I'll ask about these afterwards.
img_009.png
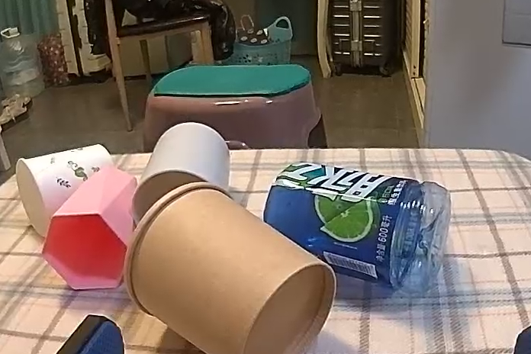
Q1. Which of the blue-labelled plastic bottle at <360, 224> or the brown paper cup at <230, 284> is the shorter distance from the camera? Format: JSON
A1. {"result": "brown paper cup"}

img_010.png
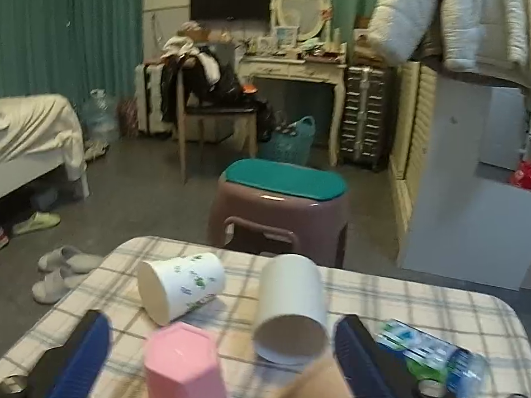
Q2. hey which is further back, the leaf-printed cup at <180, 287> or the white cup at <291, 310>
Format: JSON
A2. {"result": "leaf-printed cup"}

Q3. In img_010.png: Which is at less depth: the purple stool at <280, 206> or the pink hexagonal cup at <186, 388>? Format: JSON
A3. {"result": "pink hexagonal cup"}

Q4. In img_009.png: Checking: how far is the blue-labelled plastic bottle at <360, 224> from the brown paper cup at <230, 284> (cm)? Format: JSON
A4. {"result_cm": 9.3}

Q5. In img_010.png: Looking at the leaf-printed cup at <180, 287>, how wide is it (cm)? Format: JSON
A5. {"result_cm": 6.2}

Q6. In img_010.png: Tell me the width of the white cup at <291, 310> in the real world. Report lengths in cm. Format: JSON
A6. {"result_cm": 6.5}

